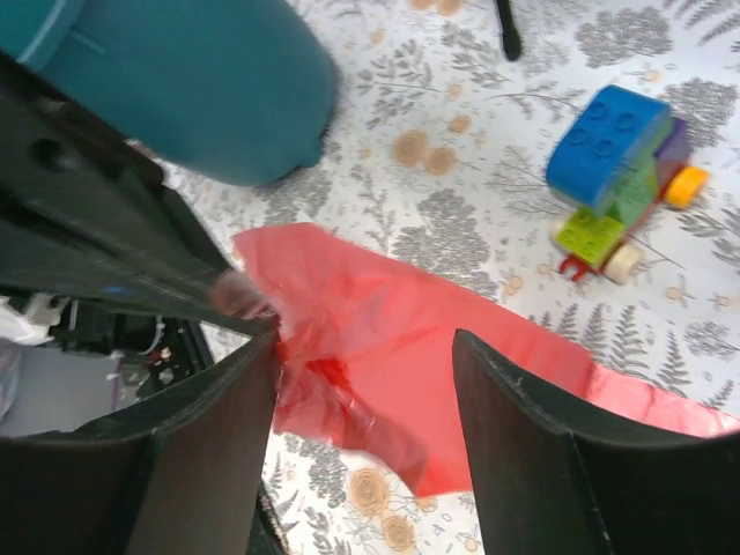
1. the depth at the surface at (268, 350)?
That's 14cm.
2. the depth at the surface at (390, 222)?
That's 45cm.
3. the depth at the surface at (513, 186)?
That's 39cm.
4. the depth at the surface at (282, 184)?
That's 55cm.
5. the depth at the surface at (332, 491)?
That's 42cm.
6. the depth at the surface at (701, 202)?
That's 31cm.
